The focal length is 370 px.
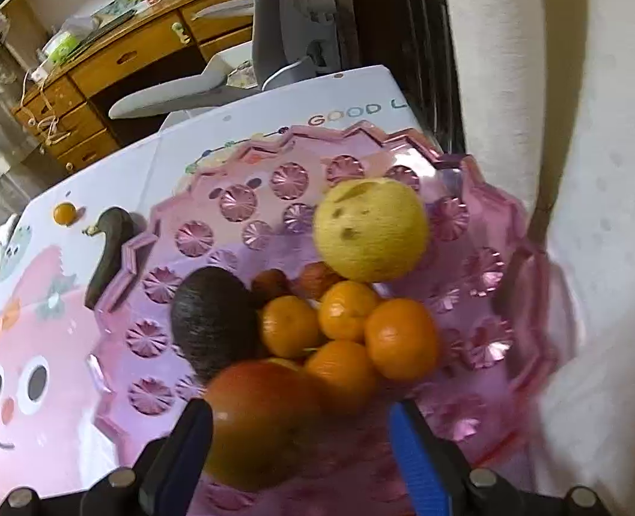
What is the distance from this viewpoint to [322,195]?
0.908 ft

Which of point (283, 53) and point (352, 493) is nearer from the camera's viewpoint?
point (352, 493)

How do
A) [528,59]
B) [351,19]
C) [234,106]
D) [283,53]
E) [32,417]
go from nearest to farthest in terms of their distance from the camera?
[528,59]
[32,417]
[234,106]
[283,53]
[351,19]

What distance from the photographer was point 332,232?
0.639 ft

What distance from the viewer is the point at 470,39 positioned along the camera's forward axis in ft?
0.440

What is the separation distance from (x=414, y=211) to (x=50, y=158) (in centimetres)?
179.7

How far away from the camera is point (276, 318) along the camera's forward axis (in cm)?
21.8

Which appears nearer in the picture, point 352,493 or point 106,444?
point 352,493

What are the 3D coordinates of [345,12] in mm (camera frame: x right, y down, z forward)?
(74, -613, 761)

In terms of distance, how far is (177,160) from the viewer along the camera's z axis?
0.426 m

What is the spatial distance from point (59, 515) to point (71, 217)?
48.4 centimetres

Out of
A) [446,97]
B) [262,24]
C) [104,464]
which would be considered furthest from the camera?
[446,97]

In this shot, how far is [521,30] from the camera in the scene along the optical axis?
104 millimetres

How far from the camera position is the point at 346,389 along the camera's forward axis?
0.180m

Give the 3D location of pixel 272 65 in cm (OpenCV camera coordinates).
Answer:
(-7.7, -35.4, 60.3)

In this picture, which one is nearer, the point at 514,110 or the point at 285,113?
the point at 514,110

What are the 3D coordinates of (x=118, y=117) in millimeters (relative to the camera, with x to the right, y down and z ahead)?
(-352, -268, 563)

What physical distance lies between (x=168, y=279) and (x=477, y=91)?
0.234 meters

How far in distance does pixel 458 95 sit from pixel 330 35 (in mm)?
295

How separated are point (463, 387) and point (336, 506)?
0.090m

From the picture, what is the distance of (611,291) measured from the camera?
0.111m

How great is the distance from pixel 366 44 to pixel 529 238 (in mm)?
889

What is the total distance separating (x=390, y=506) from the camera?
0.129m
